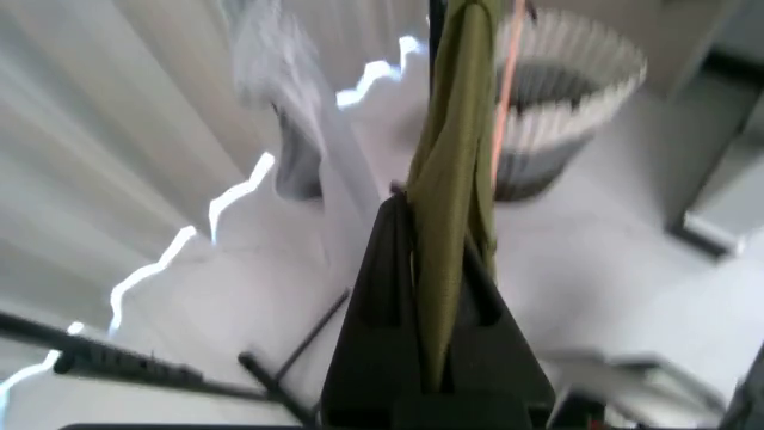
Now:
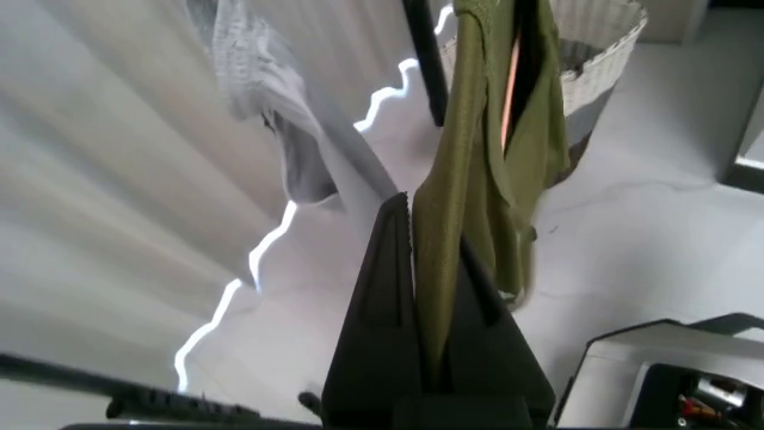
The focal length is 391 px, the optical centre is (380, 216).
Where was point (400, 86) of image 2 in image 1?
[396, 64]
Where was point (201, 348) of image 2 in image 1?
[143, 289]
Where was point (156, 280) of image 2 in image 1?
[109, 214]
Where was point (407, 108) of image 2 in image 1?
[400, 92]
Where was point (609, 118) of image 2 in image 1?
[586, 151]
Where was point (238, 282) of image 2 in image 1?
[193, 229]
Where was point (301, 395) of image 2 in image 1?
[241, 355]
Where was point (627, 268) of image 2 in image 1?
[568, 294]
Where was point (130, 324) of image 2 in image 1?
[72, 254]
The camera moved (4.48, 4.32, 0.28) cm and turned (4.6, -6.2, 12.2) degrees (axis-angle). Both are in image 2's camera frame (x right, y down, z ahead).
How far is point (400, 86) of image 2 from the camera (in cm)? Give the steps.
Same point in image 1: (396, 64)
Lens distortion: small
Corrected for the turn = (396, 64) rotated by (-4.6, 6.2, -12.2) degrees = (409, 94)
Parallax in x = 409 − 400 = 9 px, too small to triangulate
Depth ≈ 174.5 cm
